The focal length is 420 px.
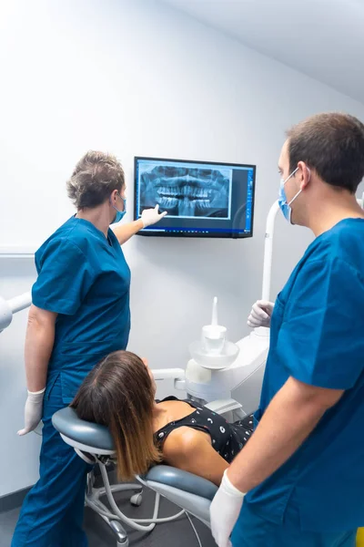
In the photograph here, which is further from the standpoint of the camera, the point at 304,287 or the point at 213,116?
the point at 213,116

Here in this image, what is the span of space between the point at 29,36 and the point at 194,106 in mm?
748

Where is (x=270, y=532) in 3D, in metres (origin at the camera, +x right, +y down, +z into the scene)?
(0.17, 0.50, 0.82)

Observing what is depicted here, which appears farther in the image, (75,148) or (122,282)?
(75,148)

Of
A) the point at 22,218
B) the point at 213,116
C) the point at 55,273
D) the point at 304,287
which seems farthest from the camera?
the point at 213,116

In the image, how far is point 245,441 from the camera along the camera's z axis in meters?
1.31

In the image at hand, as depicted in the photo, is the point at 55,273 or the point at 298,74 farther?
the point at 298,74

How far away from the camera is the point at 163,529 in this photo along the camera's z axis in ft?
5.68

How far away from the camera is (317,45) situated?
187cm

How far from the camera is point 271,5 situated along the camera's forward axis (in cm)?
162

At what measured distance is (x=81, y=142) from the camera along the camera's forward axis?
1744 mm

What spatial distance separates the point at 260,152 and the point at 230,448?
1.51m

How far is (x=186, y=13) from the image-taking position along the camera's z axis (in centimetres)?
188

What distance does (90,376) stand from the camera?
3.71ft

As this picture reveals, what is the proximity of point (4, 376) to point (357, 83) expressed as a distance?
7.27 ft

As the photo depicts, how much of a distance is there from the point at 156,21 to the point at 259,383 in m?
1.61

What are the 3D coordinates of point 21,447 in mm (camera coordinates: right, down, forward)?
(-683, 738, 1791)

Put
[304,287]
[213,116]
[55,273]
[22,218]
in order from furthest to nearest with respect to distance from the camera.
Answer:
[213,116]
[22,218]
[55,273]
[304,287]

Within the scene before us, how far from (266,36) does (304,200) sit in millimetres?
1408

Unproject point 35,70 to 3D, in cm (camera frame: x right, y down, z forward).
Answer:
(-57, -78, 162)

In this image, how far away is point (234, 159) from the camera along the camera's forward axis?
212 centimetres

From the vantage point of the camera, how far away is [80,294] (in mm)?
1299

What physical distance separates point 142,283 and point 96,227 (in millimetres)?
616
